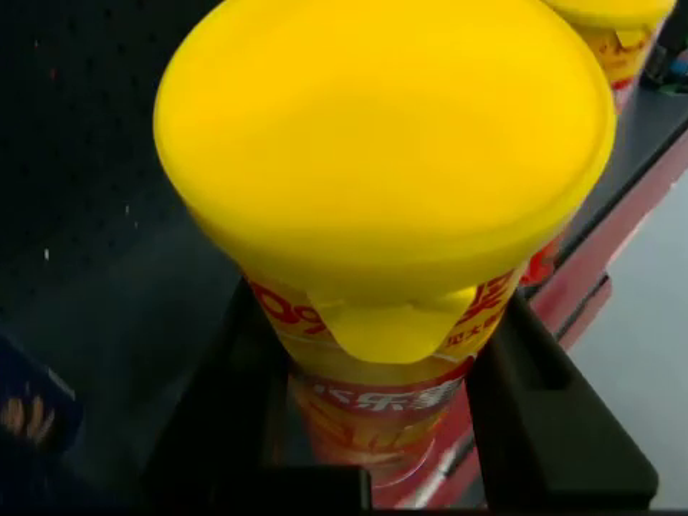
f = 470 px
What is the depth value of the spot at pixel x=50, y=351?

Around 35.5 cm.

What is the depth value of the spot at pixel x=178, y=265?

Around 41.2 cm.

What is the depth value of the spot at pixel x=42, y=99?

Around 33.8 cm.

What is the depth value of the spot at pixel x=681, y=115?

Around 51.1 cm.

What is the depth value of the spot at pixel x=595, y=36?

Around 23.1 cm.

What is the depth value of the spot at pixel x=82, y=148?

Around 37.0 cm.

